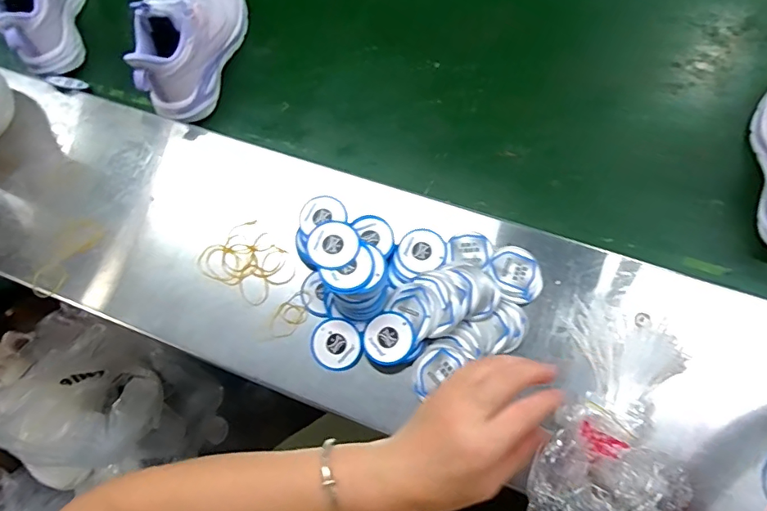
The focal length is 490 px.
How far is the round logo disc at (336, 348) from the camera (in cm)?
47.0
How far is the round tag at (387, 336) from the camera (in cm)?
45.9
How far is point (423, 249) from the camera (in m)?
0.49
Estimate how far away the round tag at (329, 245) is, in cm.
44.9
